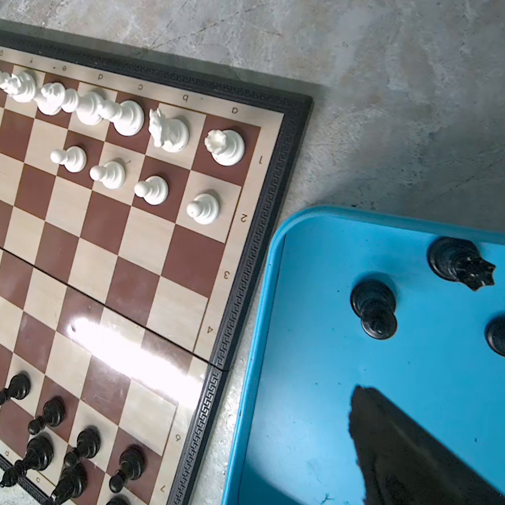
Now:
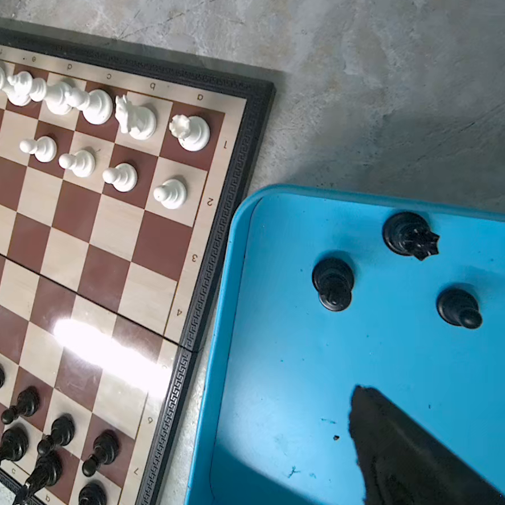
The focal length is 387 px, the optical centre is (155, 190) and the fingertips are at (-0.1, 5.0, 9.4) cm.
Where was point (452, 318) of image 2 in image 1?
[504, 350]
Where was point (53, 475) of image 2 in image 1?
[78, 487]
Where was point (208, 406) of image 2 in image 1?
[242, 431]
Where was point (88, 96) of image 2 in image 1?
[120, 108]
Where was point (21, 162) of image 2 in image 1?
[50, 172]
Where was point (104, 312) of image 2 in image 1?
[132, 326]
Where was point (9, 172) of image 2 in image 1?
[38, 181]
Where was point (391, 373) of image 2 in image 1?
[433, 402]
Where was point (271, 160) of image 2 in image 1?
[307, 176]
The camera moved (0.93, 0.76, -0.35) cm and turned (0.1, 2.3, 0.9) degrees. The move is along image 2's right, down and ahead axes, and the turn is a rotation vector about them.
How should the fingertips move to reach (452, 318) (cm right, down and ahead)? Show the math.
Same point in image 1: (504, 350)
Lens distortion: small
Corrected for the turn = (504, 350) rotated by (-0.1, -2.3, -0.9) degrees = (479, 340)
Parallax in x = 479 − 452 = 27 px
Pixels from centre = 479 − 155 = 324 px
Depth = (focal length × move right − pixels from centre × move ahead) ÷ parallax = (387 × 0.93 − 324 × (-0.35)) ÷ 27 = (359.91 − (-113.4)) ÷ 27 = 473.31 ÷ 27 = 17.5 cm
Right of the camera ≈ 13.4 cm
Down from the camera ≈ 5.4 cm
Offset = (right, down, depth) − fingertips = (13.4, 5.4, 17.5) − (-0.1, 5.0, 9.4) = (13.5, 0.4, 8.1) cm
Between the fingers? no
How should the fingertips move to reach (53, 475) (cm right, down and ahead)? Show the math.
Same point in image 1: (78, 487)
Lens distortion: small
Corrected for the turn = (78, 487) rotated by (-0.1, -2.3, -0.9) degrees = (66, 492)
Parallax in y = 492 − 475 = 17 px
Pixels from centre = 492 − 190 = 302 px
Depth = (focal length × move down − pixels from centre × move ahead) ÷ parallax = (387 × 0.76 − 302 × (-0.35)) ÷ 17 = (294.12 − (-105.7)) ÷ 17 = 399.82 ÷ 17 = 23.5 cm
Right of the camera ≈ -6.3 cm
Down from the camera ≈ 16.3 cm
Offset = (right, down, depth) − fingertips = (-6.3, 16.3, 23.5) − (-0.1, 5.0, 9.4) = (-6.2, 11.3, 14.1) cm
Between the fingers? no
